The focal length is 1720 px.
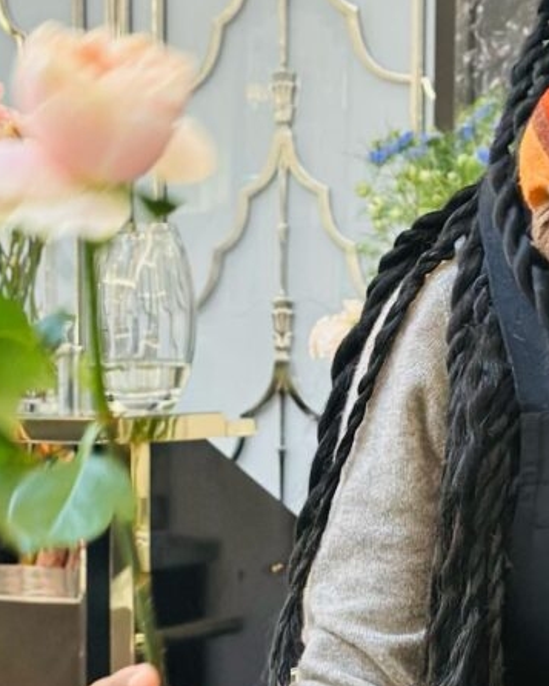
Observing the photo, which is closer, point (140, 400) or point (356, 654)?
point (356, 654)

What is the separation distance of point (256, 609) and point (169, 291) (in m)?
0.51

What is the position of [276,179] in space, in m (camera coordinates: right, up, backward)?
(0.00, 0.34, -3.66)

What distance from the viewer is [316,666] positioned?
0.94m

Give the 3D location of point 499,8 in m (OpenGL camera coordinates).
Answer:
(0.41, 0.60, -3.15)

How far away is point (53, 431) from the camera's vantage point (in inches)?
88.7

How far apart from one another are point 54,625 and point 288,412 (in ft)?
4.21

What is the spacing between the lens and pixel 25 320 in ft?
1.46

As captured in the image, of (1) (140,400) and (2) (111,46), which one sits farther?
(1) (140,400)

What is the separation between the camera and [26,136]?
1.56 ft

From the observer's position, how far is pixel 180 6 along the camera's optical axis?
3.77 m

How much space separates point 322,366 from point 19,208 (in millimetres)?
3117

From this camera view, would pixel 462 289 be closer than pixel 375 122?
Yes

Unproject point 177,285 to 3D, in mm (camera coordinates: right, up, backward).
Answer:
(-138, 82, -2474)

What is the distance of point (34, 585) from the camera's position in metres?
2.41

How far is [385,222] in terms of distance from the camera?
8.56 feet

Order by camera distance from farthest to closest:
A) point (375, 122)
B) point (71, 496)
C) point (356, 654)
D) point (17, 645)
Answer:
point (375, 122), point (17, 645), point (356, 654), point (71, 496)

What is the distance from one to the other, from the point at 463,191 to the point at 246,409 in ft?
8.42

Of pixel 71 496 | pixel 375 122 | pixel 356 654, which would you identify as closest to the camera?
pixel 71 496

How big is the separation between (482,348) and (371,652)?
0.18m

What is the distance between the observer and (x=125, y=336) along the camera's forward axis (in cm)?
248

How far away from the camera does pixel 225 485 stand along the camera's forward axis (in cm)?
251

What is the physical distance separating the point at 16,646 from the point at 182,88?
2.06 meters
